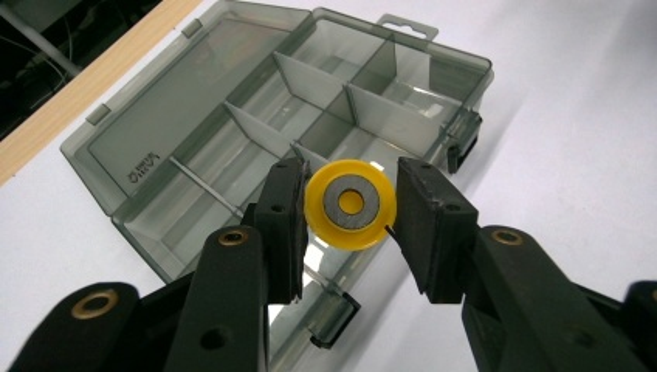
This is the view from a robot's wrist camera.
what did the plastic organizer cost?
Can't tell from the photo
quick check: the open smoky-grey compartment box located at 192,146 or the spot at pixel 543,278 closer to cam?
the spot at pixel 543,278
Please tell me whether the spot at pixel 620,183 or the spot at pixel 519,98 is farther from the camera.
the spot at pixel 519,98
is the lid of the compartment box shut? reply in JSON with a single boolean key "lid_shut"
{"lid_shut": false}
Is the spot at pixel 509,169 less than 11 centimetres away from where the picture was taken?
nope
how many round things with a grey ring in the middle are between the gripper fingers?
Just one
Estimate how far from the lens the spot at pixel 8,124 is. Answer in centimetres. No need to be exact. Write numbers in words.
one hundred thirty-three centimetres
